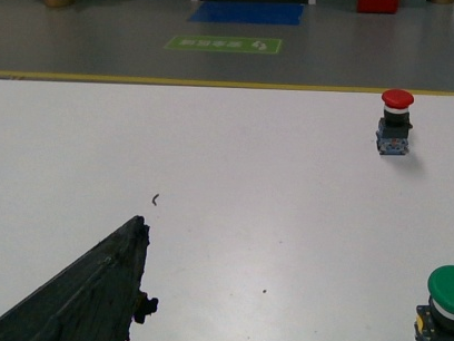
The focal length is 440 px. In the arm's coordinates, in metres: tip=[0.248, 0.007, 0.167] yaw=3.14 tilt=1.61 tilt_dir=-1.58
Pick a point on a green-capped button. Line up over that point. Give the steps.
Green-capped button: pixel (451, 315)
Spot straight below the gripper: below the image
Gap right in the image ~ 0.087 m
Gap up in the image ~ 0.109 m
Image right, in the arm's axes = (cos(yaw), sin(yaw)) = (cos(3.14), sin(3.14)) = (-1.000, 0.002)
Image up, in the arm's axes = (-sin(yaw), cos(yaw)) = (-0.002, -1.000)
Move = gap right * image right + gap up * image up = 0.087 * (-1.000, 0.002) + 0.109 * (-0.002, -1.000) = (-0.087, -0.109) m
Goal = tip + move = (0.248, 0.007) + (-0.087, -0.109) = (0.161, -0.102) m
Length of the move = sqrt((-0.087)**2 + (-0.109)**2) = 0.139 m
Lined up before the move (within 0.02 m)? 0.139 >= 0.02, so no
